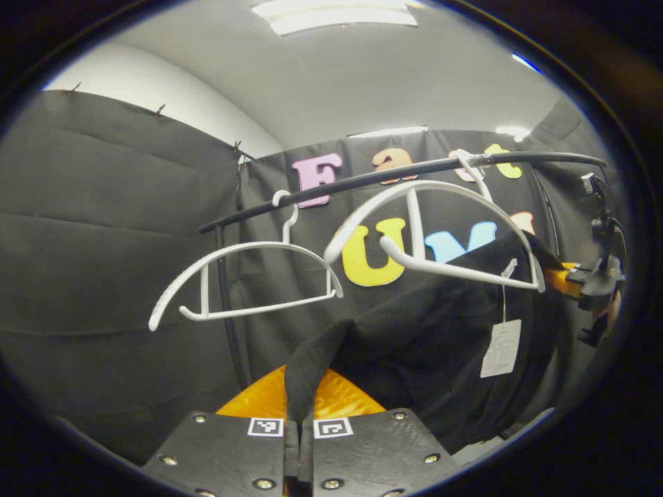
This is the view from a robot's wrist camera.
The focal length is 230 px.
### What distance is the rail at (382, 176) from the camera at? Tell me briefly.
Maybe 279 millimetres.

### What distance is the surface at (314, 105) from the camera at? Tell me briefly.
Maybe 1951 millimetres.

### What distance is the surface at (449, 139) from the camera at? Tell me briefly.
Maybe 991 millimetres.

### What distance is the surface at (281, 133) from the camera at? Tell me briefly.
Maybe 2343 millimetres.

### What distance is the surface at (385, 143) from the camera at? Tell me briefly.
Maybe 1141 millimetres.

### What distance is the surface at (208, 152) from the camera at? Tell me briefly.
Maybe 1052 millimetres.

